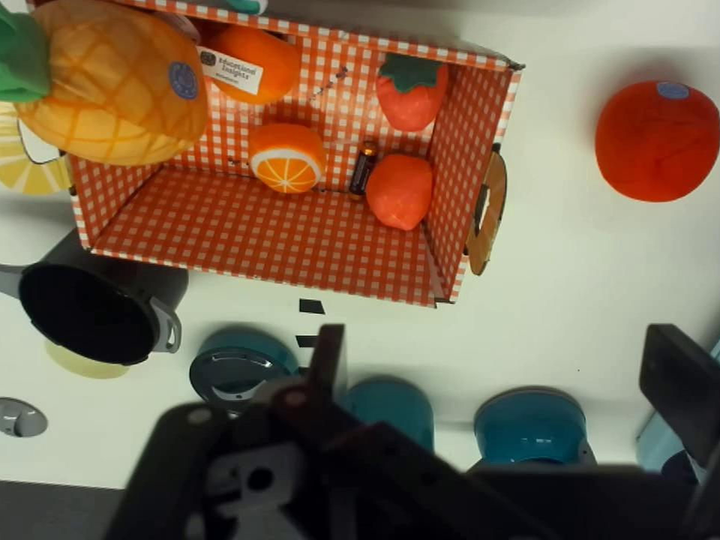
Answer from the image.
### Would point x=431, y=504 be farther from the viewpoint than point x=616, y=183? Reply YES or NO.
NO

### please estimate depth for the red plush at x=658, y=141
0.339 metres

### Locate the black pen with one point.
No black pen visible

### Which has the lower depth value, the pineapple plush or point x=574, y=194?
The pineapple plush

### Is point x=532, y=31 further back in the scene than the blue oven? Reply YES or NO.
No blue oven in this image

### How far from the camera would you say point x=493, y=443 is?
0.599 metres

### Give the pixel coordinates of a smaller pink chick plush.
No smaller pink chick plush in this image

